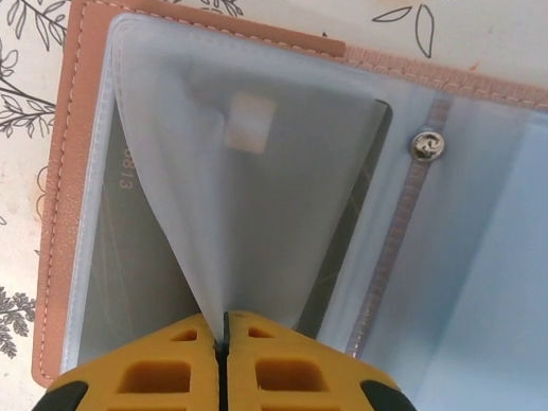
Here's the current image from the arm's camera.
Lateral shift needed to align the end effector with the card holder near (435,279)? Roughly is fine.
right 5 centimeters

